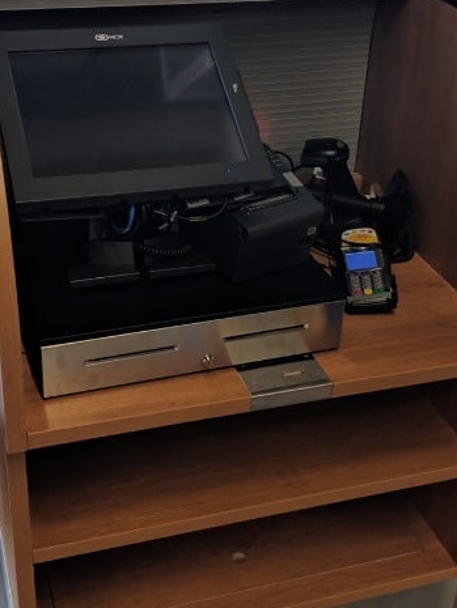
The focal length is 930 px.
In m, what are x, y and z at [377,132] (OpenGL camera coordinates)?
(0.31, 0.35, -1.91)

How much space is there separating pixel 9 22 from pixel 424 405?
3.46ft

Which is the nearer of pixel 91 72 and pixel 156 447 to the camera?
pixel 91 72

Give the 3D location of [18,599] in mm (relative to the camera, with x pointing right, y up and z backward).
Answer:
(-337, -475, -1514)

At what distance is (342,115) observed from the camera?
1946 millimetres

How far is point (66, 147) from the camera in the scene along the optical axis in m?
1.37

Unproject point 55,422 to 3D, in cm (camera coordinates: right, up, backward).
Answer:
(-24, -17, -132)

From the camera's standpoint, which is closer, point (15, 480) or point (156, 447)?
point (15, 480)

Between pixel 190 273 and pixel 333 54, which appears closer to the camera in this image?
pixel 190 273

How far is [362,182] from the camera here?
1990 millimetres

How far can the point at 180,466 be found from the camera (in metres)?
1.65

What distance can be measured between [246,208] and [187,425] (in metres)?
0.49

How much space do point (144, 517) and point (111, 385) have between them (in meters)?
0.27

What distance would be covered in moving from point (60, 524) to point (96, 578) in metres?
0.29

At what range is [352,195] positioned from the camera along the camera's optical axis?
1.79 m

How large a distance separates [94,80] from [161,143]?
14cm

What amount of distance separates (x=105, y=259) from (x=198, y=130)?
25 centimetres

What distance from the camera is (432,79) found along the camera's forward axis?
5.53 ft

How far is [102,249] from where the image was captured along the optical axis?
148cm

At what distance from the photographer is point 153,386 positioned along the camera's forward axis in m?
1.42

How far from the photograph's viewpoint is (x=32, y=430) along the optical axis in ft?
4.29
